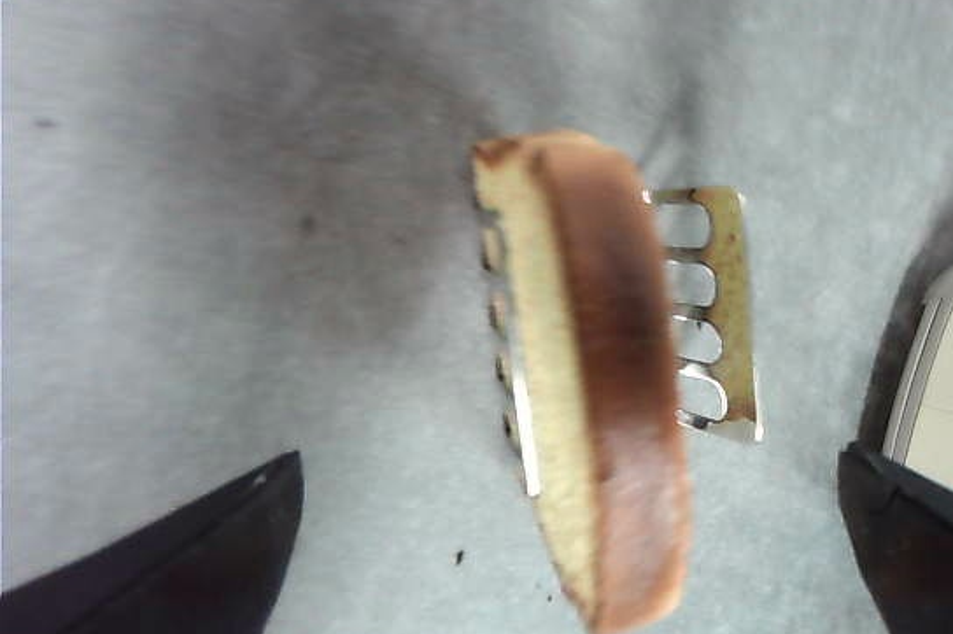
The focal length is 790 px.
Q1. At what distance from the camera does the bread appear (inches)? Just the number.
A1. 5.4

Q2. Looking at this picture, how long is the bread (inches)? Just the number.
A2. 3.9

